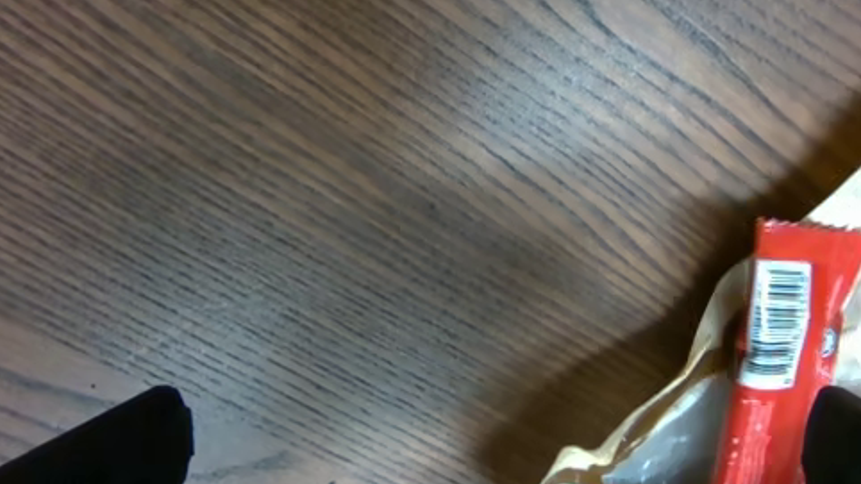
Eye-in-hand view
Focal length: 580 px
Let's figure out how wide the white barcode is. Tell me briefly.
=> It measures about 1.5 cm.
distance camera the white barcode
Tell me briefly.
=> I'd say 14.3 cm.
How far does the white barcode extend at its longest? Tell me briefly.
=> That's around 3.3 cm.
